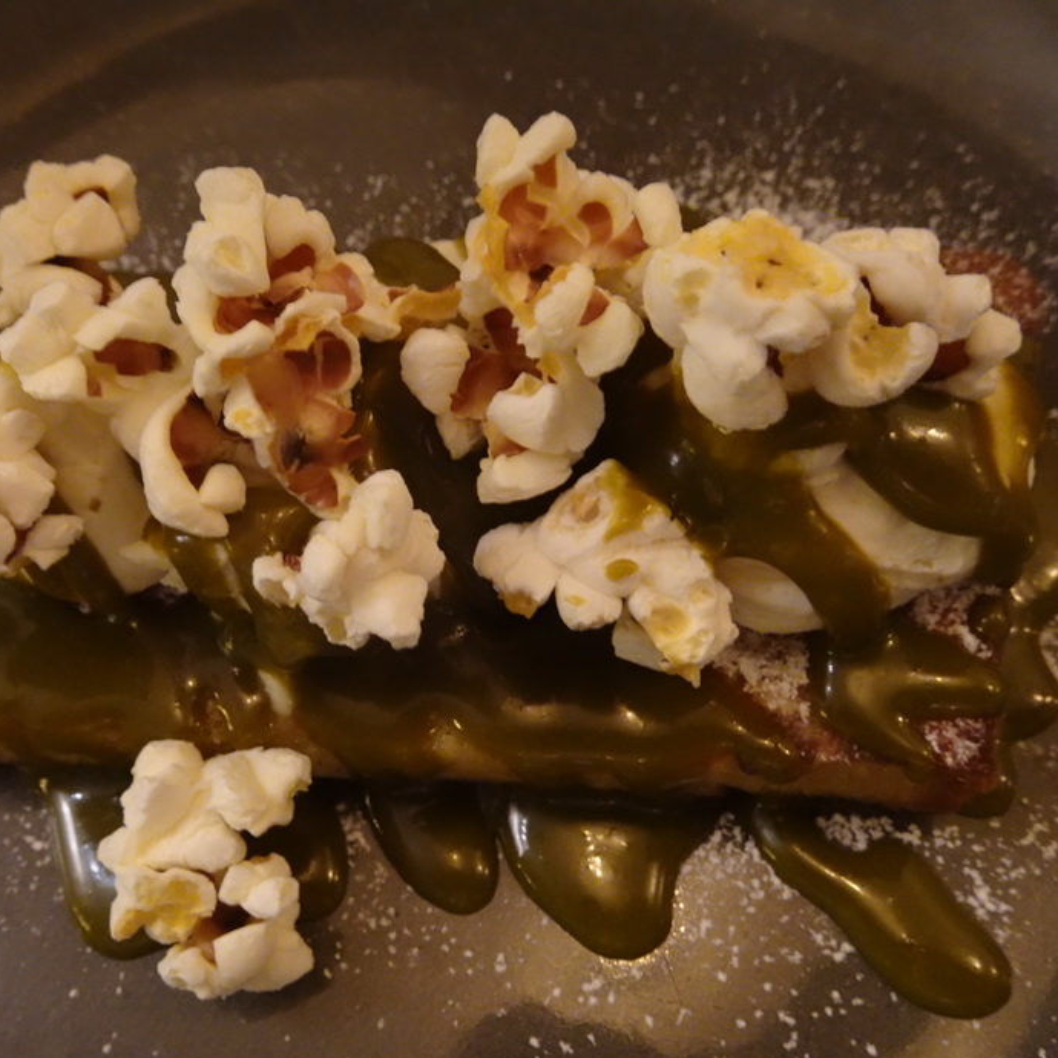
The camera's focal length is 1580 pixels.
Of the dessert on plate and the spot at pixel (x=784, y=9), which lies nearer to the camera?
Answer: The dessert on plate
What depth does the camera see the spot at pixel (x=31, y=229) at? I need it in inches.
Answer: 6.6 in
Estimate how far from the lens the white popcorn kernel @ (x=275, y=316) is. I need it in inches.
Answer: 6.2 in
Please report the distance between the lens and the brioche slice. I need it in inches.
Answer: 6.9 in
